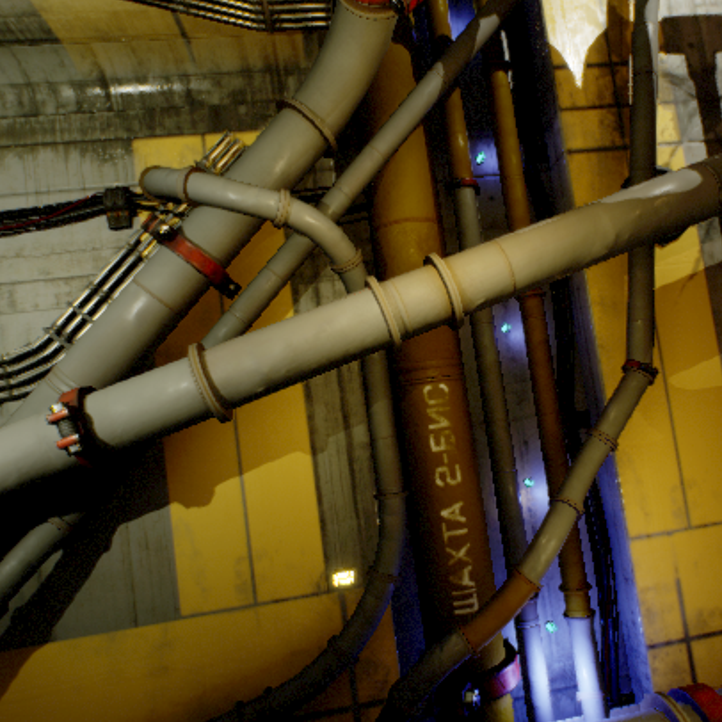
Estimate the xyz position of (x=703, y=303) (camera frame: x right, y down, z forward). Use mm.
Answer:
(3627, -609, 5656)

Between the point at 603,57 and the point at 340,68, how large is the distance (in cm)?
307

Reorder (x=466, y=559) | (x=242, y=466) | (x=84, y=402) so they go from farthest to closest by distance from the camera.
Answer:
(x=242, y=466)
(x=466, y=559)
(x=84, y=402)

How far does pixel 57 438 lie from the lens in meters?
4.25

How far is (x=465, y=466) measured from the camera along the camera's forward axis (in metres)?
5.24

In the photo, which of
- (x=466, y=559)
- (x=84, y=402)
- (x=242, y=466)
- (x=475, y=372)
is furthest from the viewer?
(x=475, y=372)

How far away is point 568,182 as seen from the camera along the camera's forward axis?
5.83 m

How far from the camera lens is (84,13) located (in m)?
5.13

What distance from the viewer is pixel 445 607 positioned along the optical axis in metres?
5.07

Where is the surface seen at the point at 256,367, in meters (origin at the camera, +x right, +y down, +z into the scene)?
(-0.75, 0.05, 4.33)

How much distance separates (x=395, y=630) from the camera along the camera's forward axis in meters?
5.69

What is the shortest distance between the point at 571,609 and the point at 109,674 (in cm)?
428

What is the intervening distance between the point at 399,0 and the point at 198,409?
3.32 metres

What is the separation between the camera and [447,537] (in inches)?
201

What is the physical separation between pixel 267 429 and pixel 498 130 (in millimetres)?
3881

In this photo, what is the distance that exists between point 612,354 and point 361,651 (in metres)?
3.79

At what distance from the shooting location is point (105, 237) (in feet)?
18.7

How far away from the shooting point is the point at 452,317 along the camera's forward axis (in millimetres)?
4537

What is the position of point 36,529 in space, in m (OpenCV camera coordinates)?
(-2.54, 1.34, 4.81)

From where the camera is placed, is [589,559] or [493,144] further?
[493,144]

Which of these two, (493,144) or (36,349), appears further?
(493,144)

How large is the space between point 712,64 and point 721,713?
6.43 meters

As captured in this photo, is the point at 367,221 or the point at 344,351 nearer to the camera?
the point at 344,351
